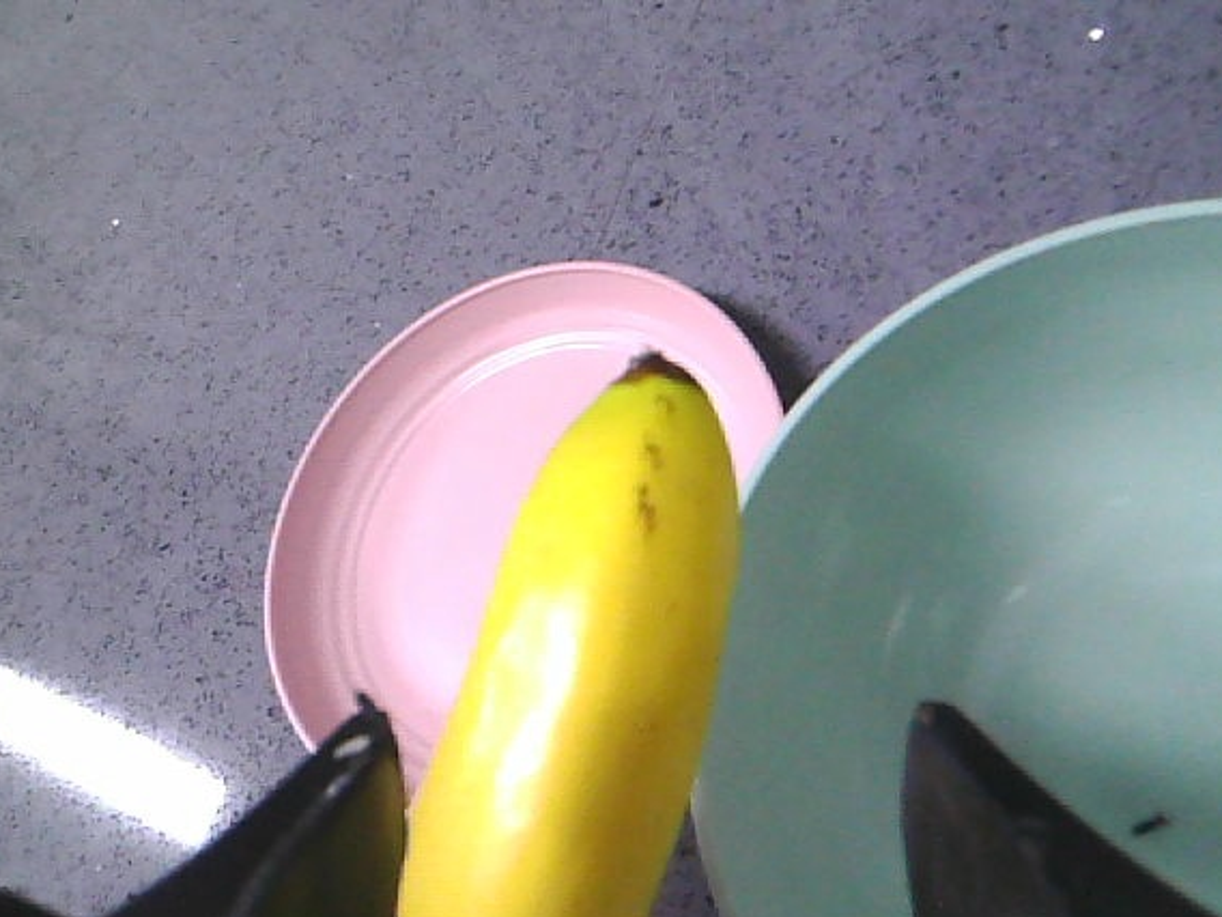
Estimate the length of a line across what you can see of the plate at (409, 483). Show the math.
Real span ~ 19.4 cm
Edges: (275, 681), (696, 293)
Apparent span = sqrt((696 - 275)**2 + (681 - 293)**2) = 573 px
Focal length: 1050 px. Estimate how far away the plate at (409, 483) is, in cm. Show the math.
Distance = focal length * real span / apparent span = 1050 * 19.4 / 573 = 35.5 cm
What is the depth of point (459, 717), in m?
0.156
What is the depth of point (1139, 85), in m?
0.341
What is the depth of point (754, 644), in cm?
23.7
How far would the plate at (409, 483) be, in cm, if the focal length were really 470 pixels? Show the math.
Distance = focal length * real span / apparent span = 470 * 19.4 / 573 = 15.9 cm
